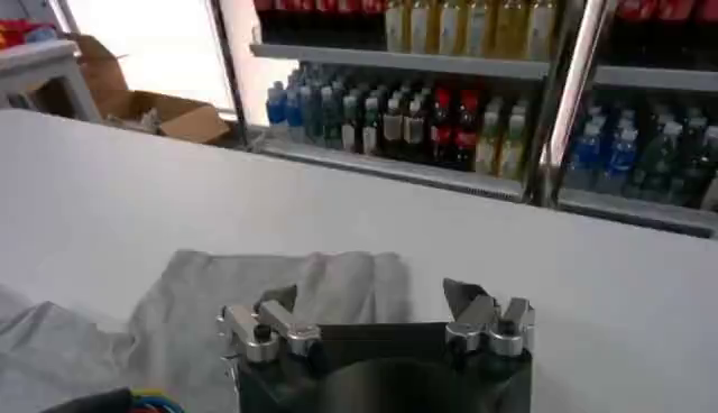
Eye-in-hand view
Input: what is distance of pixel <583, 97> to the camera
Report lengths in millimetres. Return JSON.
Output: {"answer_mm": 830}
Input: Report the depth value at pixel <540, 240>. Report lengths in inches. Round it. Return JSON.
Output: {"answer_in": 11}
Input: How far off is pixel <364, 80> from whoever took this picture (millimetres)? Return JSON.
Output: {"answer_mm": 1282}
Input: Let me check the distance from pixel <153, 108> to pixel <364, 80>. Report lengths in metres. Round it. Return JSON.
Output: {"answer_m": 1.64}
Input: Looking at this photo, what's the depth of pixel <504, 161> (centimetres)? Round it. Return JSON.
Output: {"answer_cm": 104}
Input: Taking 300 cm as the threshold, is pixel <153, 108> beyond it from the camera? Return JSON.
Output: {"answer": false}
